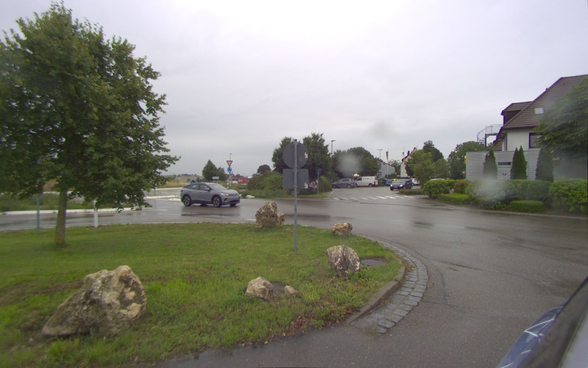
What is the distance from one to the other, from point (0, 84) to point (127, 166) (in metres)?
2.99

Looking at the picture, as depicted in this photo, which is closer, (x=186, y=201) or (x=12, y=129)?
(x=12, y=129)

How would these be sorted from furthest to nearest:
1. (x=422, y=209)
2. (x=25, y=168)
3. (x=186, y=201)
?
(x=186, y=201) → (x=422, y=209) → (x=25, y=168)

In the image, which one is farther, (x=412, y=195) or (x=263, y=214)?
(x=412, y=195)

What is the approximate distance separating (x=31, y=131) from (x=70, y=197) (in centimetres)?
177

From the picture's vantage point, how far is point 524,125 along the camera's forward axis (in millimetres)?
31386

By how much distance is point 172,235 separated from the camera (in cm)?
938

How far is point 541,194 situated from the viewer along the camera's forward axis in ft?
55.5

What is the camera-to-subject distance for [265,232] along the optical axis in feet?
33.1

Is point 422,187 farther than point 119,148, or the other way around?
point 422,187

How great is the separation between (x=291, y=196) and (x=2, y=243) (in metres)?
21.4

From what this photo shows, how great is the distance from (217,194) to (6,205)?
12.0 meters

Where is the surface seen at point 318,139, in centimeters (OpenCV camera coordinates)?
(303, -432, 3294)

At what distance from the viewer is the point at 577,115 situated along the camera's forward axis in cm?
1723

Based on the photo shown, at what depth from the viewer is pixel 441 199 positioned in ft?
73.3

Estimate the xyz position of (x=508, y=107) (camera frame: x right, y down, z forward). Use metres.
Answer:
(25.91, -8.37, 36.09)

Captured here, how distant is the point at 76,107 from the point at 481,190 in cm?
1999

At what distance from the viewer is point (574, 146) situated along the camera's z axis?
17.7 metres

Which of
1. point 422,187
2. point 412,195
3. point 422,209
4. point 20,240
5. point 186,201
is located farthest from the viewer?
point 422,187

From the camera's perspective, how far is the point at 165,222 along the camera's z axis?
41.9ft

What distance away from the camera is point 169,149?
8.60 meters

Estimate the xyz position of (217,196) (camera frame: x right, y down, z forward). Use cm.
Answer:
(-482, 103, 2018)

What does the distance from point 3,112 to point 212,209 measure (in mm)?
12785
